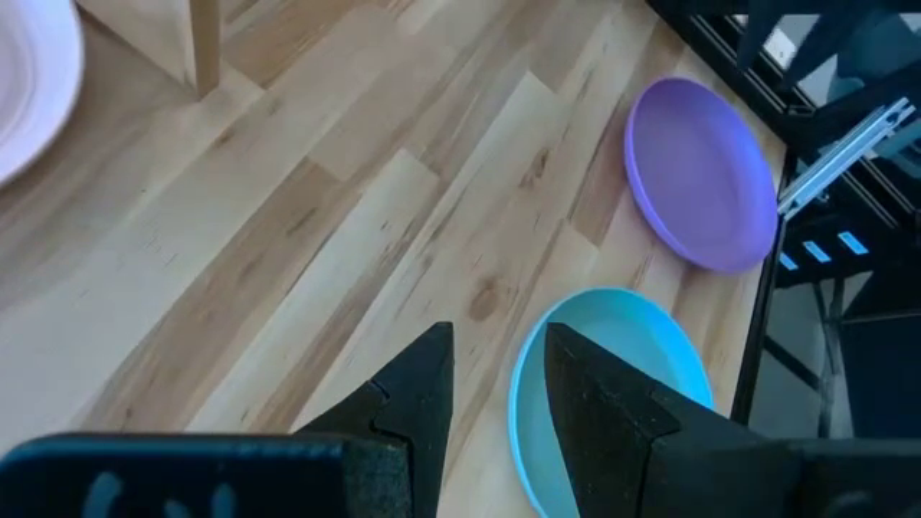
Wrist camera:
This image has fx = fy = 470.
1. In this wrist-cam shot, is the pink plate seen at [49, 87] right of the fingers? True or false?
false
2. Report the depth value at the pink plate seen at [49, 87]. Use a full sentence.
The camera is separated from the pink plate seen at [49, 87] by 0.231m.
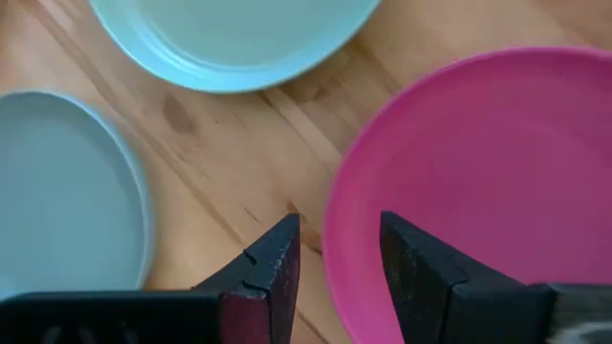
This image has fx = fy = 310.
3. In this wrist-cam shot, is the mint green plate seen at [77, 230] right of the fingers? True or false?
false
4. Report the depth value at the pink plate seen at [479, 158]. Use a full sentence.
The camera is separated from the pink plate seen at [479, 158] by 0.175m.
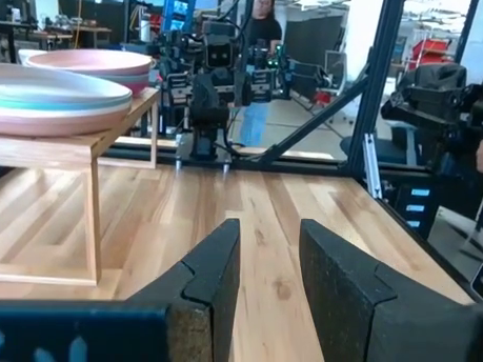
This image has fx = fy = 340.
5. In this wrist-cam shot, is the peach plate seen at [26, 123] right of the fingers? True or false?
false
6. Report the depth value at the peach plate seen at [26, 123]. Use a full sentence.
The camera is separated from the peach plate seen at [26, 123] by 0.319m.
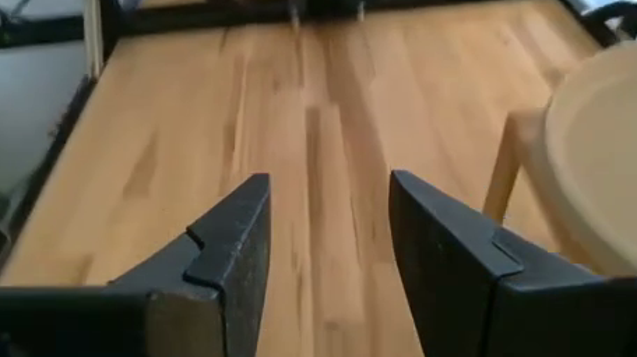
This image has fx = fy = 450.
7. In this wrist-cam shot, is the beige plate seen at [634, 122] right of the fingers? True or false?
true
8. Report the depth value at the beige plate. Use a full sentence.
The camera is separated from the beige plate by 0.261m.
